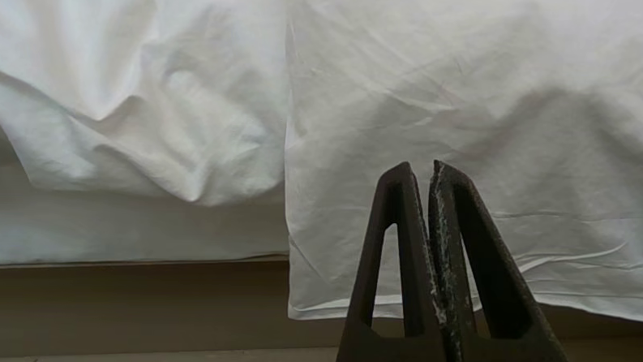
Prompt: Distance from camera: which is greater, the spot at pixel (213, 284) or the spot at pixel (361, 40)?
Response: the spot at pixel (213, 284)

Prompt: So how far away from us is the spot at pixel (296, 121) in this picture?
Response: about 13.8in

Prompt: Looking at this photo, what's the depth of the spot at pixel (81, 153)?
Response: about 14.2in

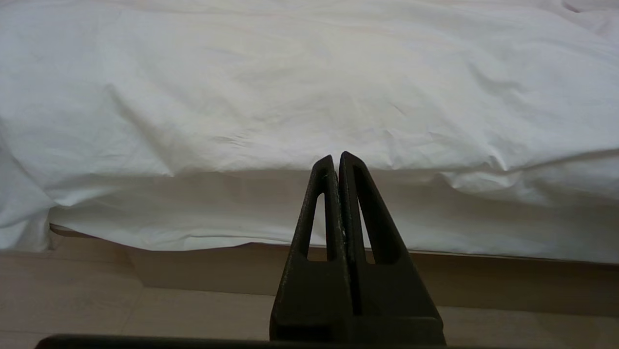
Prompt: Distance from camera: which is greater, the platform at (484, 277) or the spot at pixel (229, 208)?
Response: the platform at (484, 277)

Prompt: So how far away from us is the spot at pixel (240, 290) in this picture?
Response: about 31.7in

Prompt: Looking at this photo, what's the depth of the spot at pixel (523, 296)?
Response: about 29.9in

